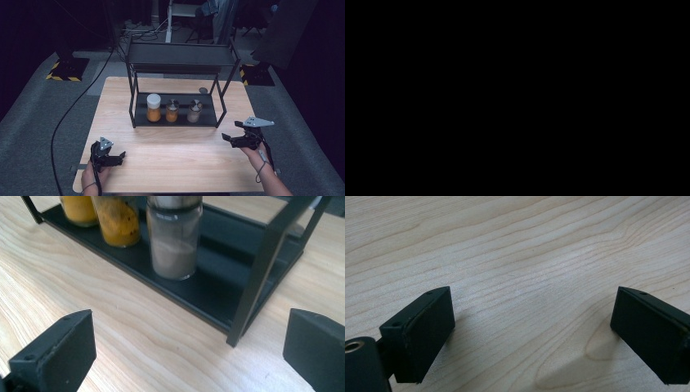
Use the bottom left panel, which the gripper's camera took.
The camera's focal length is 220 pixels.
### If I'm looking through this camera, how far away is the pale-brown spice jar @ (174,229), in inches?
The pale-brown spice jar @ (174,229) sits about 9.0 in away.

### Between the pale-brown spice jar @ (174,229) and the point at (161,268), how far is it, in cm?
roughly 5.7 cm

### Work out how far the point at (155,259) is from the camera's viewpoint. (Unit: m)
Estimated at 0.267 m.

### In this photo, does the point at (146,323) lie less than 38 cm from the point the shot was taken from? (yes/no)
yes

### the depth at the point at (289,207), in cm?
14.0 cm, roughly.

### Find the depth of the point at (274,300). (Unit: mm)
I'd estimate 270 mm.

